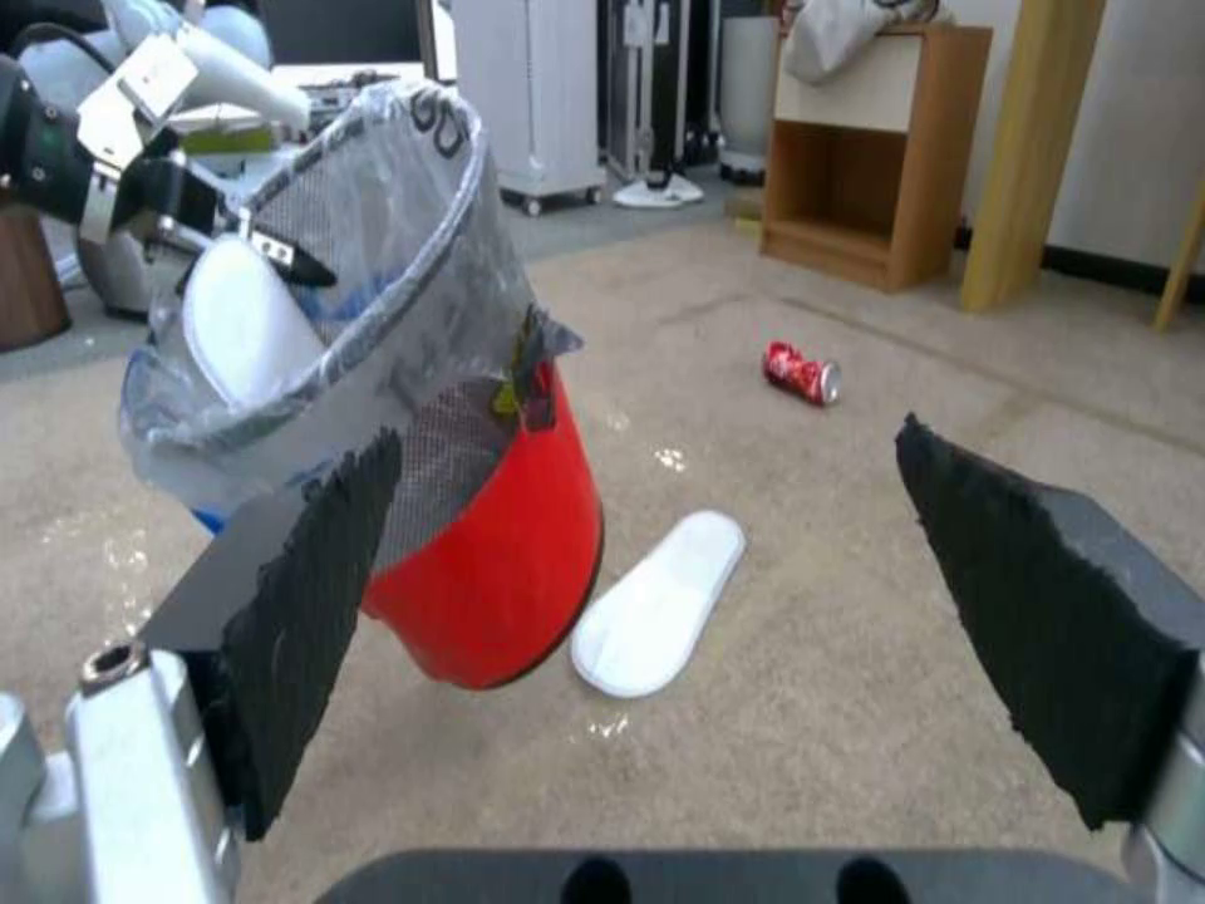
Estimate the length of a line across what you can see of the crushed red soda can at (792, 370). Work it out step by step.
Actual span ≈ 13.2 cm
Endpoints: (764, 358), (840, 390)
Span in pixels = √((840 - 764)² + (390 - 358)²) = 82 px
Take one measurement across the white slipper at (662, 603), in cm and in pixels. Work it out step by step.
Actual span ≈ 9.7 cm
Endpoints: (631, 571), (697, 638)
Span in pixels = √((697 - 631)² + (638 - 571)²) = 94 px
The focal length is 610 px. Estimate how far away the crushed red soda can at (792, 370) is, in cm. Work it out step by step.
Depth = focal length × actual span / span in pixels = 610 × 13.2 / 82 = 98.2 cm
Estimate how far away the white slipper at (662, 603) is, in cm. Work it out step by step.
Depth = focal length × actual span / span in pixels = 610 × 9.7 / 94 = 62.9 cm
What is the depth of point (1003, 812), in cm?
47.8
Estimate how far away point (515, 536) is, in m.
0.38
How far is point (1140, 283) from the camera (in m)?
1.47
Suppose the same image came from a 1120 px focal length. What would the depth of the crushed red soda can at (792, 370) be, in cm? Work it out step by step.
Depth = focal length × actual span / span in pixels = 1120 × 13.2 / 82 = 180.3 cm
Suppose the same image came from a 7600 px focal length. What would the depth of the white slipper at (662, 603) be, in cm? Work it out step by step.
Depth = focal length × actual span / span in pixels = 7600 × 9.7 / 94 = 784.3 cm
